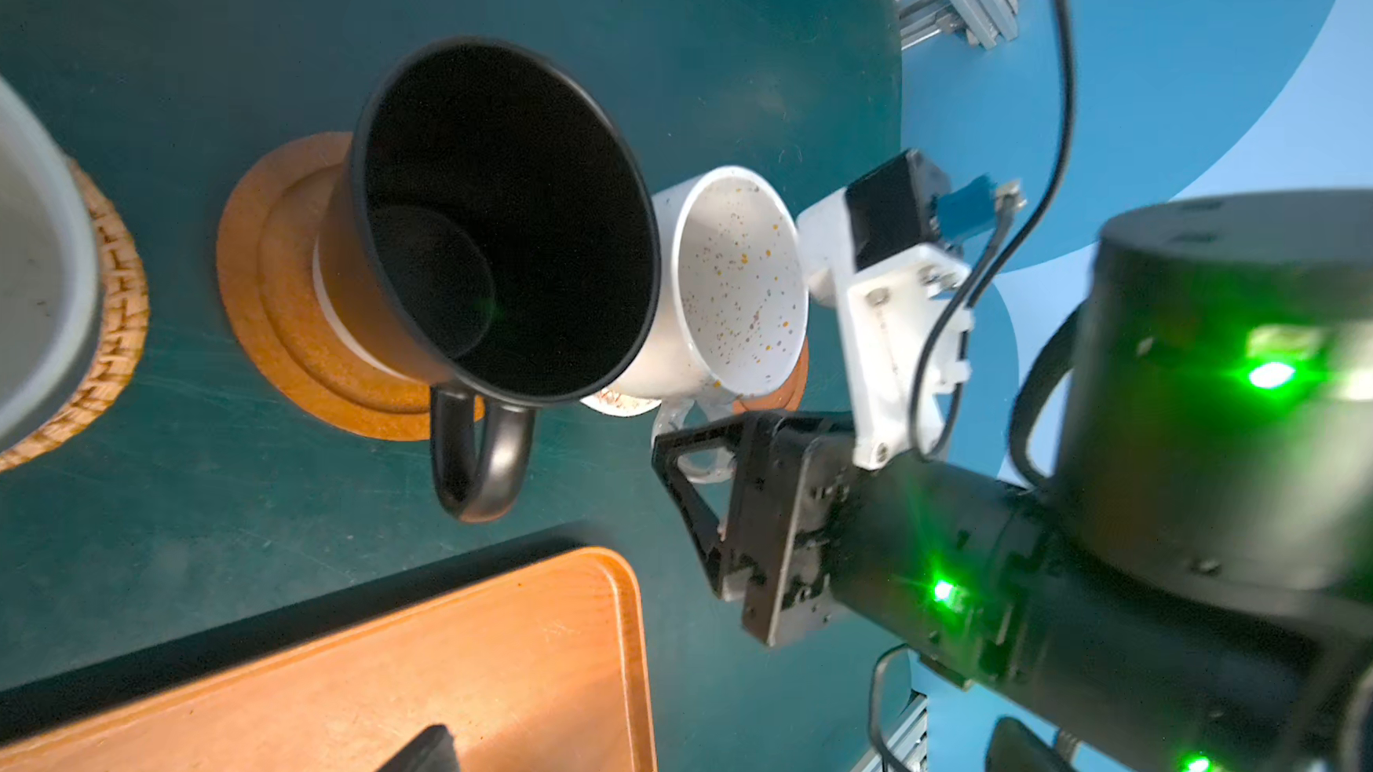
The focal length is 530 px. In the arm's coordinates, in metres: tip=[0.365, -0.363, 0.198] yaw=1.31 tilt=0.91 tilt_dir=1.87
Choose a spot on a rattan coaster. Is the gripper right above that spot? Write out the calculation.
Rattan coaster: at (115, 312)
Where the gripper would land: (385, 562)
Error right in the picture ≈ -0.071 m
Error up in the picture ≈ 0.085 m
Picture right, in the arm's axes = (cos(yaw), sin(yaw)) = (cos(1.31), sin(1.31)) = (0.258, 0.966)
Picture up, in the arm's axes = (-sin(yaw), cos(yaw)) = (-0.966, 0.258)
Move = error right × picture right + error up × picture up = -0.071 × (0.258, 0.966) + 0.085 × (-0.966, 0.258) = (-0.100, -0.047) m
Target = tip + move = (0.365, -0.363) + (-0.100, -0.047) = (0.265, -0.410) m
Length of the move = √((-0.100)² + (-0.047)²) = 0.110 m
Lined up (within 0.02 m)? 0.110 ≥ 0.02, so no
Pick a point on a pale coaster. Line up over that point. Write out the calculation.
Pale coaster: at (622, 404)
Where the gripper would land: (385, 562)
Error right in the picture ≈ 0.113 m
Error up in the picture ≈ 0.061 m
Picture right, in the arm's axes = (cos(yaw), sin(yaw)) = (cos(1.31), sin(1.31)) = (0.258, 0.966)
Picture up, in the arm's axes = (-sin(yaw), cos(yaw)) = (-0.966, 0.258)
Move = error right × picture right + error up × picture up = 0.113 × (0.258, 0.966) + 0.061 × (-0.966, 0.258) = (-0.030, 0.125) m
Target = tip + move = (0.365, -0.363) + (-0.030, 0.125) = (0.335, -0.238) m
Length of the move = √((-0.030)² + 0.125²) = 0.129 m
Lined up before moving (within 0.02 m)? 0.129 ≥ 0.02, so no
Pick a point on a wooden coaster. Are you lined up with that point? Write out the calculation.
Wooden coaster: at (262, 280)
Where the gripper would land: (385, 562)
Error right in the picture ≈ -0.038 m
Error up in the picture ≈ 0.100 m
Picture right, in the arm's axes = (cos(yaw), sin(yaw)) = (cos(1.31), sin(1.31)) = (0.258, 0.966)
Picture up, in the arm's axes = (-sin(yaw), cos(yaw)) = (-0.966, 0.258)
Move = error right × picture right + error up × picture up = -0.038 × (0.258, 0.966) + 0.100 × (-0.966, 0.258) = (-0.106, -0.011) m
Target = tip + move = (0.365, -0.363) + (-0.106, -0.011) = (0.259, -0.374) m
Length of the move = √((-0.106)² + (-0.011)²) = 0.107 m
Lined up (within 0.02 m)? 0.107 ≥ 0.02, so no
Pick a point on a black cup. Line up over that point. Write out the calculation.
Black cup: at (500, 221)
Where the gripper would land: (385, 562)
Error right in the picture ≈ 0.032 m
Error up in the picture ≈ 0.129 m
Picture right, in the arm's axes = (cos(yaw), sin(yaw)) = (cos(1.31), sin(1.31)) = (0.258, 0.966)
Picture up, in the arm's axes = (-sin(yaw), cos(yaw)) = (-0.966, 0.258)
Move = error right × picture right + error up × picture up = 0.032 × (0.258, 0.966) + 0.129 × (-0.966, 0.258) = (-0.116, 0.064) m
Target = tip + move = (0.365, -0.363) + (-0.116, 0.064) = (0.249, -0.299) m
Length of the move = √((-0.116)² + 0.064²) = 0.132 m
Lined up before moving (within 0.02 m)? 0.132 ≥ 0.02, so no
